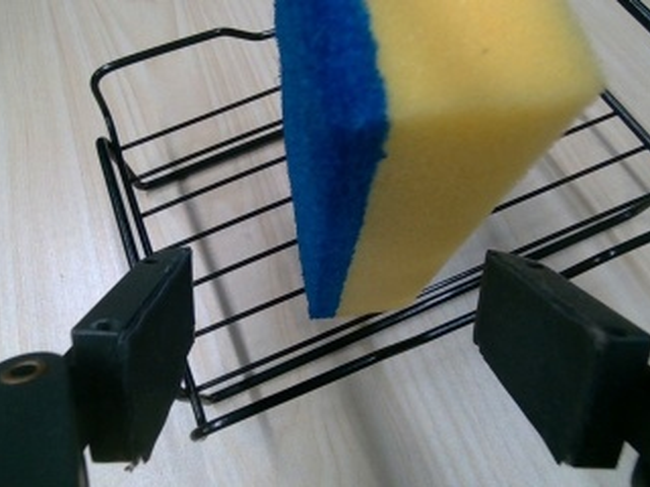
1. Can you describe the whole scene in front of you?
A sponge with a blue side and a yellow side is at a black wire rack, which rests on a pale, wood-grained surface. The two dark jaws of my gripper are visible at the lower left and lower right.
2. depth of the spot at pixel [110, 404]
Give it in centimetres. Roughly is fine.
Approx. 7 centimeters
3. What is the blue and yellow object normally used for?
It is a sponge, normally used for washing dishes and scrubbing surfaces.
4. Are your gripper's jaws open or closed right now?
Open
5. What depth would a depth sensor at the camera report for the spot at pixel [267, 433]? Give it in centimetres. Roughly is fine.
Approx. 17 centimeters
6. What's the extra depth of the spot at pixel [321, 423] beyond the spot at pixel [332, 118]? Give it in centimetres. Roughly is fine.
Approx. 12 centimeters
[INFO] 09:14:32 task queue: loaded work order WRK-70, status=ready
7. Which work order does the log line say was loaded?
The log line says work order WRK-70 was loaded.
